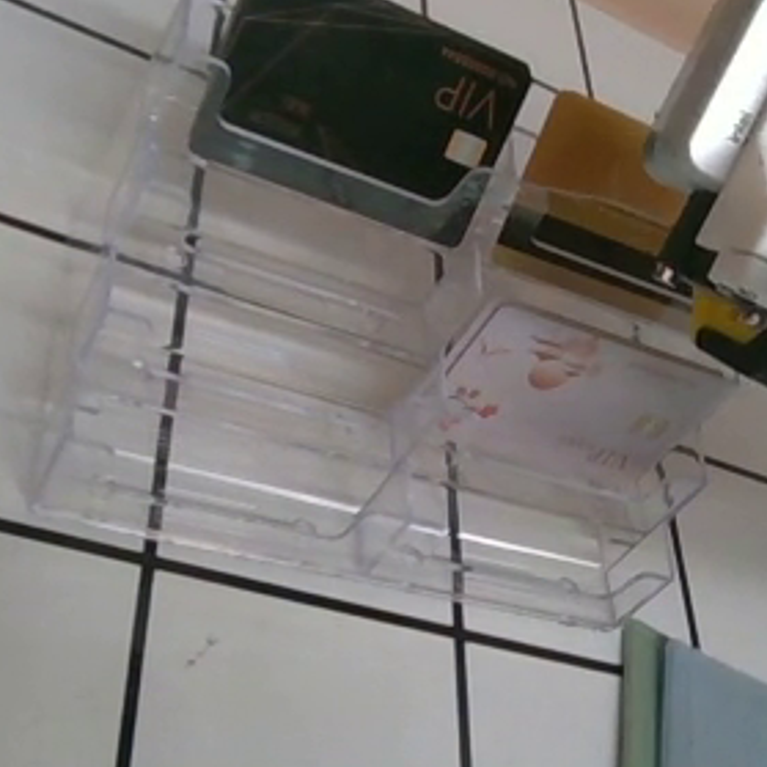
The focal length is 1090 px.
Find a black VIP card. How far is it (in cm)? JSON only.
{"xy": [350, 81], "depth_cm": 28.2}
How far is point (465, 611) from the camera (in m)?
0.336
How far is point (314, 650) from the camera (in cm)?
30.2
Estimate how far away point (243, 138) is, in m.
0.277
